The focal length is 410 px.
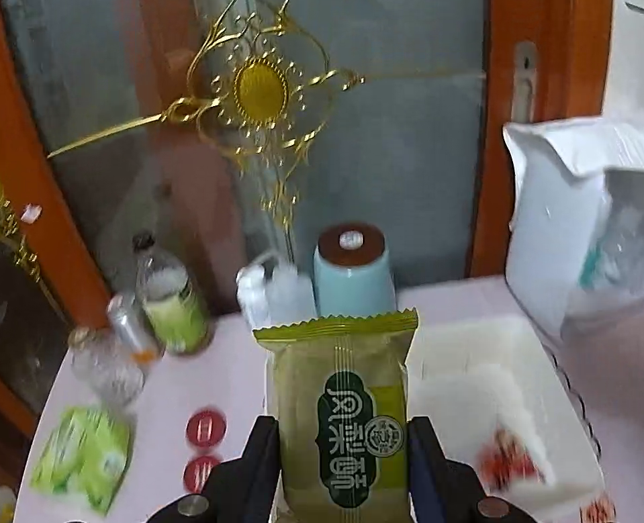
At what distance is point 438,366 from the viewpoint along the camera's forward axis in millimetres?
491

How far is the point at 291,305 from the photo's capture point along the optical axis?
513 millimetres

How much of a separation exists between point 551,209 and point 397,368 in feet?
1.40

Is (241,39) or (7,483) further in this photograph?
(7,483)

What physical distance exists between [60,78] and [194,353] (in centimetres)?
43.5

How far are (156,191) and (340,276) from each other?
0.913 feet

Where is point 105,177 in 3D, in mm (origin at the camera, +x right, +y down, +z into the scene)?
(-296, -124, 506)

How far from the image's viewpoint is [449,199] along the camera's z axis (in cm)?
60.5

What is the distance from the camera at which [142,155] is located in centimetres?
50.0

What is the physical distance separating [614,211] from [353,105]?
1.169ft

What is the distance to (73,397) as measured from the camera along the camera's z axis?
53.2cm

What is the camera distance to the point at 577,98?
47.1 cm

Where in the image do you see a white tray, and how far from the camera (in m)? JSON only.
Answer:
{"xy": [508, 401], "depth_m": 0.455}

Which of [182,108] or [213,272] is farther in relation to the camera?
[213,272]

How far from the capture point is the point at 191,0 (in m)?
0.39

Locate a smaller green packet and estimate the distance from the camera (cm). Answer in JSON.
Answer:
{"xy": [340, 421], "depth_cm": 10.4}

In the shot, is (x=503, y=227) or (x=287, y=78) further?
(x=503, y=227)

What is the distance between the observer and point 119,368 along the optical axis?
1.791ft

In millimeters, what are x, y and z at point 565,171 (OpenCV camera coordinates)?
(267, -110, 396)
